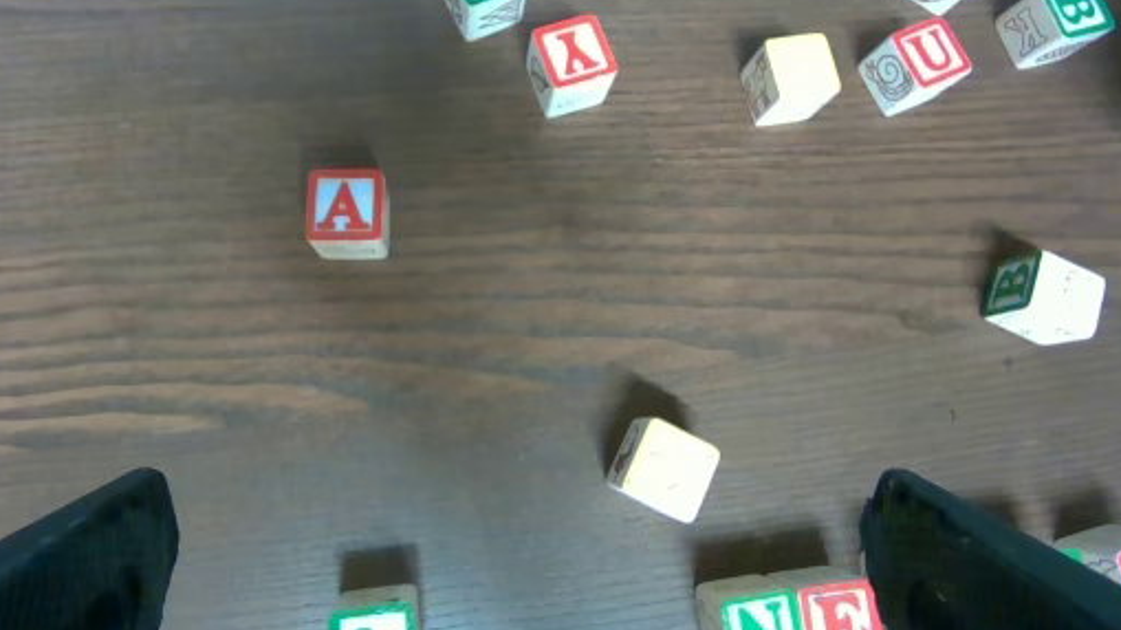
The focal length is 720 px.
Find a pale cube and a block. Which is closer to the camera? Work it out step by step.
Pale cube: at (789, 78), depth ≈ 31.6 cm
Block: at (668, 459), depth ≈ 27.3 cm
Depths: 27.3 < 31.6
Answer: block
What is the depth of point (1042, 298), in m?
0.302
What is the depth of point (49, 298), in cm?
29.7
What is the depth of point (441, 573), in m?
0.285
